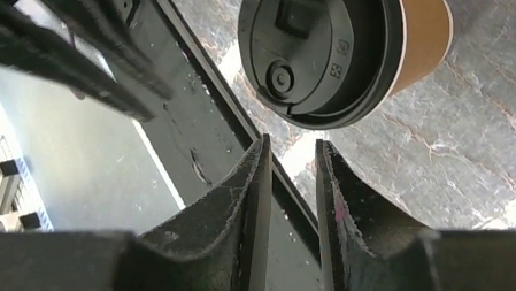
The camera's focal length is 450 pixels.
- How far must the jaws travel forward to reach the level of the round black lid (mm)?
- approximately 58 millimeters
- Tell me the sideways distance I'd have to cover to line up with the round black lid. Use mm.
- 11 millimeters to the right
